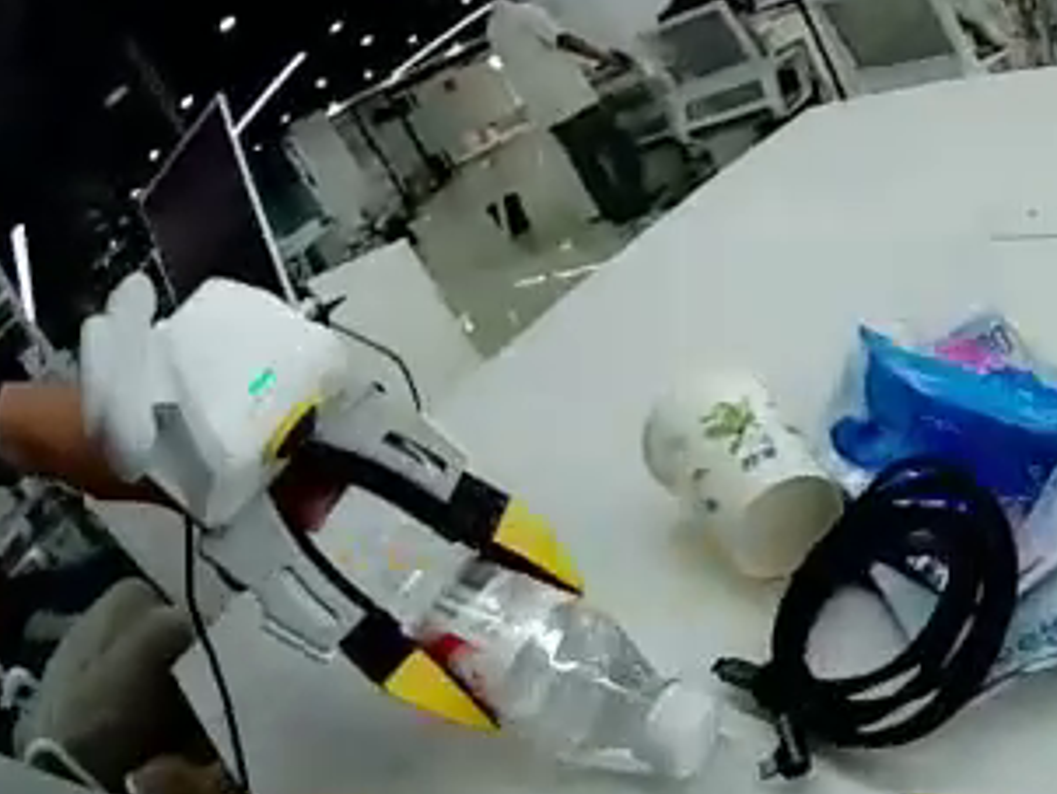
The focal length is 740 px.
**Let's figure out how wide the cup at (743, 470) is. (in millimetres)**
57 millimetres or so.

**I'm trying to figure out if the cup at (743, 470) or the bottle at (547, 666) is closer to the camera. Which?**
I'd say the bottle.

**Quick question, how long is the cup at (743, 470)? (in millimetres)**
It's about 93 millimetres long.

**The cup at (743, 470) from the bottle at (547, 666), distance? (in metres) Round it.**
Close to 0.11 metres.

